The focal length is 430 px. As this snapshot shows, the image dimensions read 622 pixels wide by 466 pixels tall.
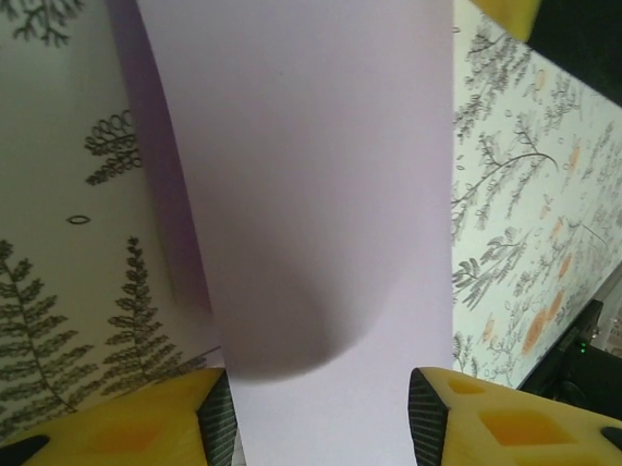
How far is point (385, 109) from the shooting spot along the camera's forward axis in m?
0.114

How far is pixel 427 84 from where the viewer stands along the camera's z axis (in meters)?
0.125

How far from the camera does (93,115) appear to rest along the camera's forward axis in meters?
0.067

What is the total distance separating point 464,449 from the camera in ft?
0.201

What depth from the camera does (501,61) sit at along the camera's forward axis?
15.4 centimetres

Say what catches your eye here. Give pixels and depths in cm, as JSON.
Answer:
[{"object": "paper", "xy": [312, 166], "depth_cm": 10.2}]

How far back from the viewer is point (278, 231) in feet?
0.330

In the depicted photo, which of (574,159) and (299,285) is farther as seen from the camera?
(574,159)

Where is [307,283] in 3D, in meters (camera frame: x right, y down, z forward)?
(-0.001, 0.013, 0.113)

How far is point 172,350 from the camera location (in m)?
0.093

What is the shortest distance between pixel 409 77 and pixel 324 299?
0.066 metres

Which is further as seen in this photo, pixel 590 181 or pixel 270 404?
pixel 590 181

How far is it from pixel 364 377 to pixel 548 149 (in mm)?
156

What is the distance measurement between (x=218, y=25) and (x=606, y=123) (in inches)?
11.73

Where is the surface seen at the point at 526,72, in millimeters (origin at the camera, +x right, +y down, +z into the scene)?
(88, -66, 171)

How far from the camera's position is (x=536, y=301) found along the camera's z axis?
29.6cm

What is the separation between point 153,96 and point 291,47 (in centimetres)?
3.2

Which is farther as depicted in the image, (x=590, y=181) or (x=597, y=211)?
(x=597, y=211)
